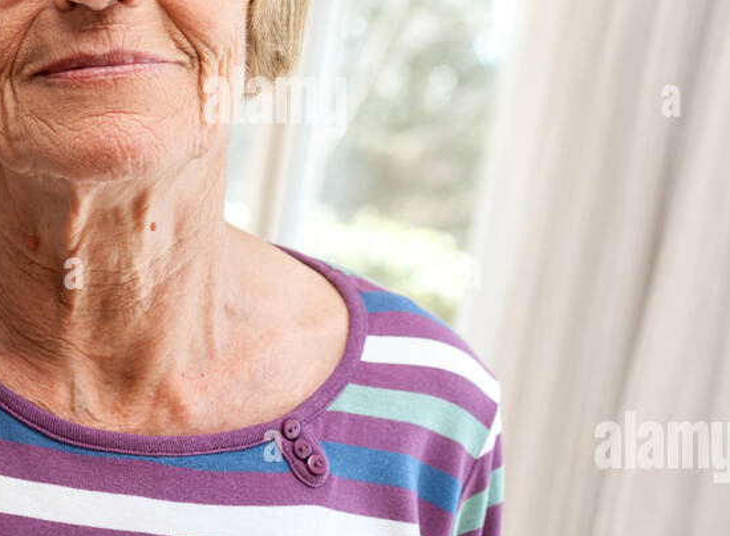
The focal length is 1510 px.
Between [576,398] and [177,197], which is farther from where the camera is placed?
[576,398]

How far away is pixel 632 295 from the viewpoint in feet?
7.14

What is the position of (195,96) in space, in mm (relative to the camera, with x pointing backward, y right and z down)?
(-975, -110, -112)

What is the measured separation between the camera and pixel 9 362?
0.97 m

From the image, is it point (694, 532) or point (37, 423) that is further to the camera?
point (694, 532)

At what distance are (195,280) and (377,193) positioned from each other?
221 cm

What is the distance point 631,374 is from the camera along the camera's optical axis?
2.14 meters

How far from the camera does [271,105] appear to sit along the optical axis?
345 cm

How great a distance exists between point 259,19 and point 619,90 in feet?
4.16

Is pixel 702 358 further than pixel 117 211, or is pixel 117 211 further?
pixel 702 358

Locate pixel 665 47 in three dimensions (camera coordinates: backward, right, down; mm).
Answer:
(-2165, 428, -316)

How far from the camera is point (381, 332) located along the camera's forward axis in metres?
1.10

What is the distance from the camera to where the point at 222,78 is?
100cm

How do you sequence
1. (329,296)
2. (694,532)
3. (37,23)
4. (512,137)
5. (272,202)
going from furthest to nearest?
(272,202) > (512,137) > (694,532) > (329,296) > (37,23)

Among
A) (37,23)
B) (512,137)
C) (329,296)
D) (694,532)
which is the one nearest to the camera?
(37,23)

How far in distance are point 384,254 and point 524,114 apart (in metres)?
0.78

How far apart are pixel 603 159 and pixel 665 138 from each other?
4.4 inches

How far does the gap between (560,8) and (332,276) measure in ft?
4.44

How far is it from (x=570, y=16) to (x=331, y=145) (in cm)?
118

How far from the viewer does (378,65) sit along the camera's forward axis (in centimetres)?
328

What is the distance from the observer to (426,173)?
10.2 feet

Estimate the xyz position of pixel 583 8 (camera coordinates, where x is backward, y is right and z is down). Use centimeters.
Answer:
(-231, 33, -40)

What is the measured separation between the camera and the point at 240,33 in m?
1.03
